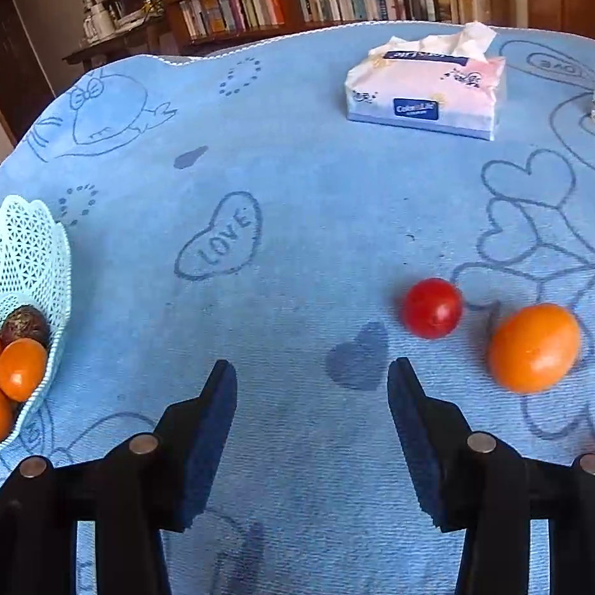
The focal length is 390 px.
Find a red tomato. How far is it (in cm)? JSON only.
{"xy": [434, 306], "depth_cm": 17.1}
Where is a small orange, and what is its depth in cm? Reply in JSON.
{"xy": [536, 343], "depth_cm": 13.7}
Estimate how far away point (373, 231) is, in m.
0.235
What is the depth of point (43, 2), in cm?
273.1
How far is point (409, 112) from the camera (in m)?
0.285
